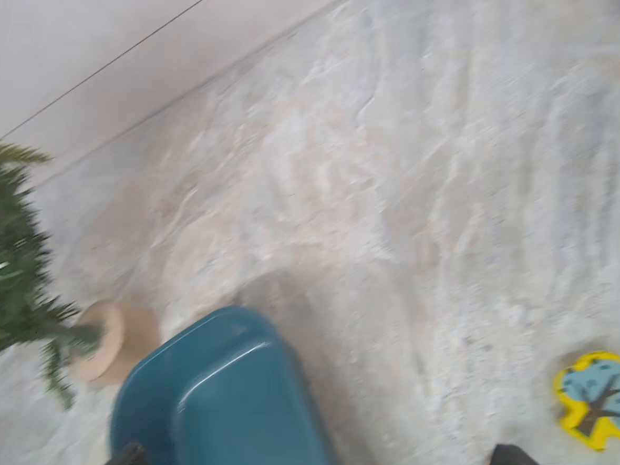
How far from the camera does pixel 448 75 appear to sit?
1.208ft

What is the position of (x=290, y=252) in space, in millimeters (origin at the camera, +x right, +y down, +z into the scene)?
(-20, 21, 358)

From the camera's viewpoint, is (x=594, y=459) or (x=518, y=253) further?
(x=518, y=253)

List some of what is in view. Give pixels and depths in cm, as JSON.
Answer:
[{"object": "teal tray", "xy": [237, 416], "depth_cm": 31.1}]

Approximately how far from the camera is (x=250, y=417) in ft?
1.004

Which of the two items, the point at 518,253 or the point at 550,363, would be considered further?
the point at 518,253

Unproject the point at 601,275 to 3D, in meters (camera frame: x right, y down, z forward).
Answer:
(0.209, 0.029, 0.247)

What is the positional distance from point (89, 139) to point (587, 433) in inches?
27.85

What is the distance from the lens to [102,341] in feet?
1.125

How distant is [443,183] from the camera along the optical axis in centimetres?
32.2

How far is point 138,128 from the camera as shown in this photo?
0.566m

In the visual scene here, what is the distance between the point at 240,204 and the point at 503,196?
0.269 metres

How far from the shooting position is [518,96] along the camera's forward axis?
0.328 meters

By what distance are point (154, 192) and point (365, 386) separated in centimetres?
37.1

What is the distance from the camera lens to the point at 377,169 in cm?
35.6

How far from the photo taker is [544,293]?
256 millimetres

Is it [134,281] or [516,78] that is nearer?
[516,78]

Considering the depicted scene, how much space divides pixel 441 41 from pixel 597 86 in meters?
0.154
